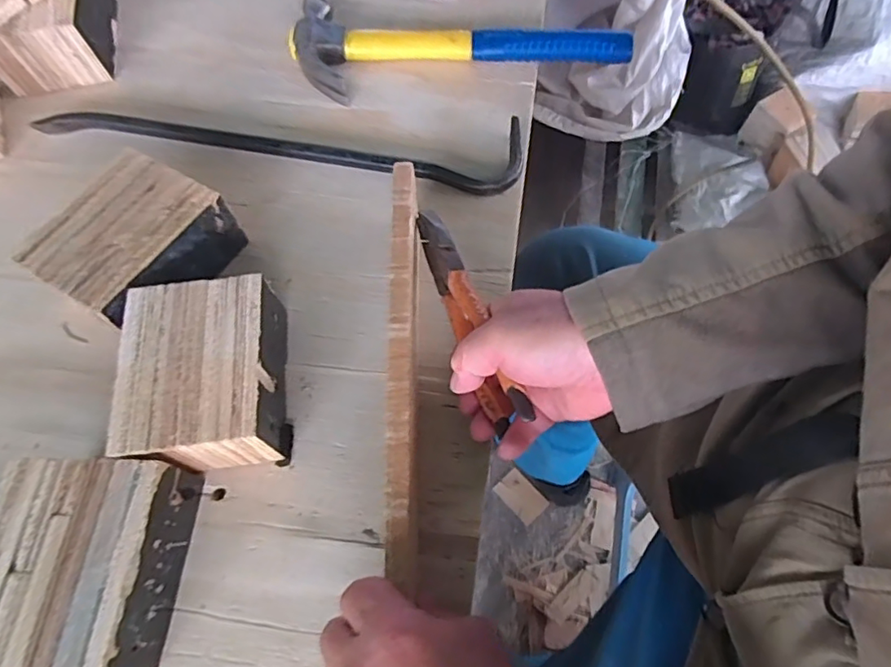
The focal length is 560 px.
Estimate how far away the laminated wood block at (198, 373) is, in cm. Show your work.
Edges: (198, 281), (198, 471)
Actual span ≈ 13.6 cm
Span in the image = 471 - 281 = 190 px
Depth = focal length × actual span / span in the image = 560 × 13.6 / 190 = 40.1 cm
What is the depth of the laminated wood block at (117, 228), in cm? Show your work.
Edges: (73, 301), (203, 185)
Actual span ≈ 13.7 cm
Span in the image = √((203 - 73)² + (301 - 185)²) = 174 px
Depth = focal length × actual span / span in the image = 560 × 13.7 / 174 = 44.1 cm
